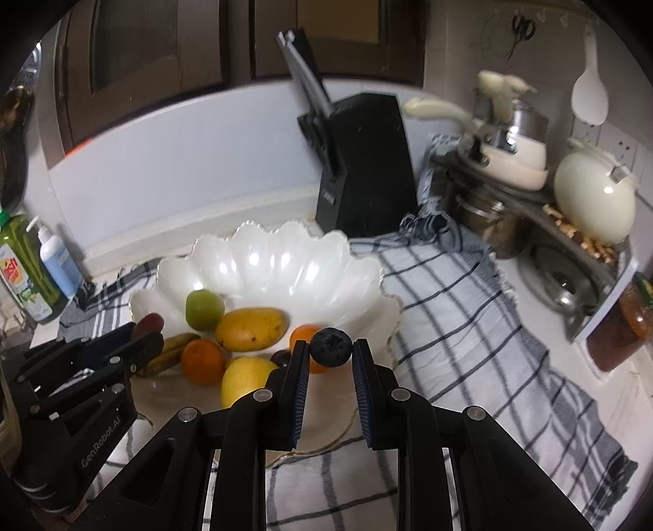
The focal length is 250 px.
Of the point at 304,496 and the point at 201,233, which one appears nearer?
the point at 304,496

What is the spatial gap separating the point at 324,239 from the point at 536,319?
33.5 centimetres

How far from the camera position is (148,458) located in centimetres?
4.0

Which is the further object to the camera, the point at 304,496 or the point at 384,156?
the point at 384,156

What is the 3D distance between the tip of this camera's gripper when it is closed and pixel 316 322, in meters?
0.153

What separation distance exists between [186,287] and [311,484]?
10.39 inches

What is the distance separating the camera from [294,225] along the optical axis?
1.026ft

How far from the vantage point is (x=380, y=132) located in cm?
28.7

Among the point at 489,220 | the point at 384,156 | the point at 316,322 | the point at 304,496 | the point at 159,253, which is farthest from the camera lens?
the point at 159,253

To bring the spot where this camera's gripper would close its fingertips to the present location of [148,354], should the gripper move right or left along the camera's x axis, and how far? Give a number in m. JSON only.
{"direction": "left", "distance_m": 0.117}

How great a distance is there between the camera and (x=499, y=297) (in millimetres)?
295

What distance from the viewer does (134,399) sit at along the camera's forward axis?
14.7cm

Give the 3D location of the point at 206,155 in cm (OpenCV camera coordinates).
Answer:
(-19.9, -20.2, 33.5)

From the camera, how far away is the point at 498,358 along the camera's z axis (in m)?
0.234

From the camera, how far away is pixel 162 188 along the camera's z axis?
0.337 meters

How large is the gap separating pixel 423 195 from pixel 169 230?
0.484 meters

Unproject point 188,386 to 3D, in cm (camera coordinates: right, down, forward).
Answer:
(-14.0, 10.4, 20.4)

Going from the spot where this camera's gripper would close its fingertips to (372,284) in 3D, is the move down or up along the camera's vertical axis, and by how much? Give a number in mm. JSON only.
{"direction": "up", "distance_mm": 32}

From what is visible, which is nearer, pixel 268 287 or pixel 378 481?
pixel 378 481

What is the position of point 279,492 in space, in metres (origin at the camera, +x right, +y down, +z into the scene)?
(-0.042, 0.179, 0.153)

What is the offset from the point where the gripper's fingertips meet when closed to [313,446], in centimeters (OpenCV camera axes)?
(-1.2, 7.0, 0.7)

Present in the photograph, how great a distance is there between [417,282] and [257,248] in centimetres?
22.1

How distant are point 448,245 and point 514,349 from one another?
19.9 cm

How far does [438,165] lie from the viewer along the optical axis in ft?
1.322

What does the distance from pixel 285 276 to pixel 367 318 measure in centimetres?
12.5

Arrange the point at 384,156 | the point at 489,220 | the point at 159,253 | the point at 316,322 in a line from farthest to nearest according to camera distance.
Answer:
1. the point at 159,253
2. the point at 489,220
3. the point at 384,156
4. the point at 316,322

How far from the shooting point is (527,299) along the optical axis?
312mm
